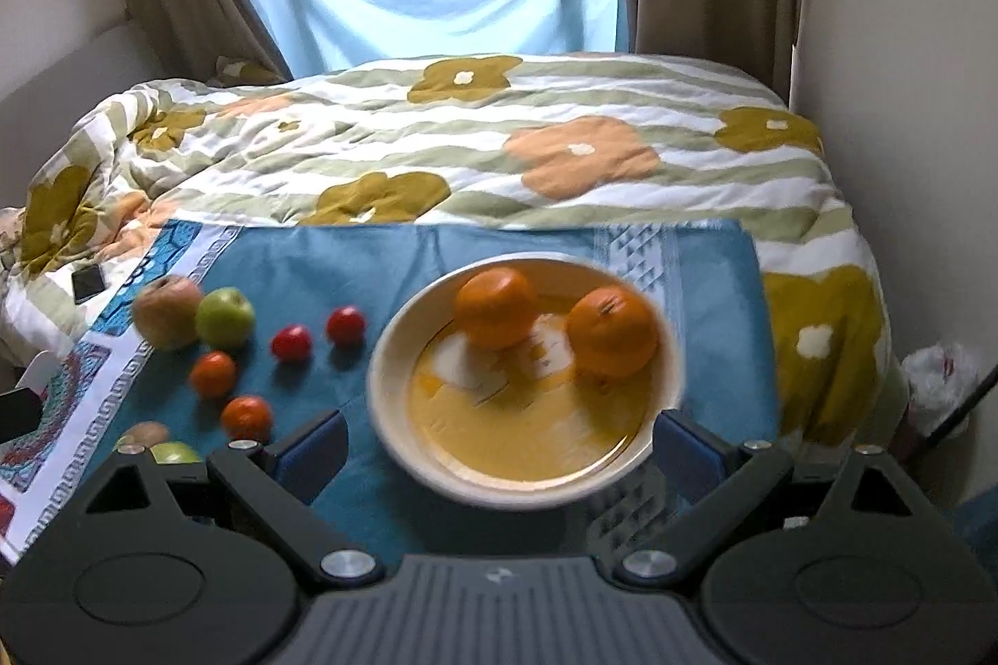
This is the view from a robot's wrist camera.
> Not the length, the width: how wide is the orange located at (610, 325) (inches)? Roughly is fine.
Around 2 inches across.
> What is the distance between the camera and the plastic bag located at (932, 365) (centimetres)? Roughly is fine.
Depth: 58 centimetres.
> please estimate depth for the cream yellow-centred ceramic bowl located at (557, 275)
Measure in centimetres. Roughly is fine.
I'd estimate 39 centimetres.
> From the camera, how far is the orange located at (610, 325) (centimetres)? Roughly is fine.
31 centimetres, roughly.
